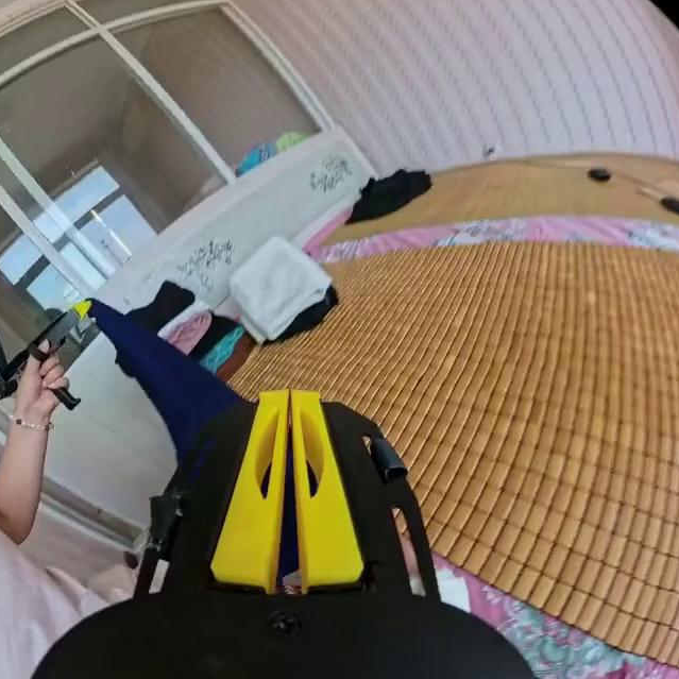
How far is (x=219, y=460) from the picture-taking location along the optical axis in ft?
0.24

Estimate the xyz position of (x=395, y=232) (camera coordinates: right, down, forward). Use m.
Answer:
(0.226, -0.421, 1.148)

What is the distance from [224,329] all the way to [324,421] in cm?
78.1

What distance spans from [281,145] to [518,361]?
5.976 ft

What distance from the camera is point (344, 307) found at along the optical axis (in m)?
0.85

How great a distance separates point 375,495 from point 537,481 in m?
0.34

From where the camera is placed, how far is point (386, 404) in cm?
50.5

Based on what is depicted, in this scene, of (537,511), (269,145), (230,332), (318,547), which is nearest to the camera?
(318,547)

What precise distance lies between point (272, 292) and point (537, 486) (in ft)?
2.56

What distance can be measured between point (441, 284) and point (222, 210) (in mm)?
1037

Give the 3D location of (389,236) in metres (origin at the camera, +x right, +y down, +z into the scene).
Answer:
(0.200, -0.402, 1.146)

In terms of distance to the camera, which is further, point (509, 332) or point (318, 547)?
point (509, 332)

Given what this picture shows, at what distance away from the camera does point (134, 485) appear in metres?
1.06

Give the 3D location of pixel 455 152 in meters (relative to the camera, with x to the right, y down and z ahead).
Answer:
(0.687, -1.076, 1.510)

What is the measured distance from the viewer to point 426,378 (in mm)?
509

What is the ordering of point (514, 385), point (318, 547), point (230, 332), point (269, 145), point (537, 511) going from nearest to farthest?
point (318, 547) → point (537, 511) → point (514, 385) → point (230, 332) → point (269, 145)

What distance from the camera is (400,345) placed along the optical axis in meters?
0.61

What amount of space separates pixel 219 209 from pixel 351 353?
3.335 ft

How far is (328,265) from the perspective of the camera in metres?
1.19

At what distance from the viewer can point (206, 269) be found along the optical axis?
1183 millimetres

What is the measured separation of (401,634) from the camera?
0.04 metres

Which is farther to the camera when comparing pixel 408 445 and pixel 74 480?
pixel 74 480

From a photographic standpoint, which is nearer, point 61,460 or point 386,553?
point 386,553
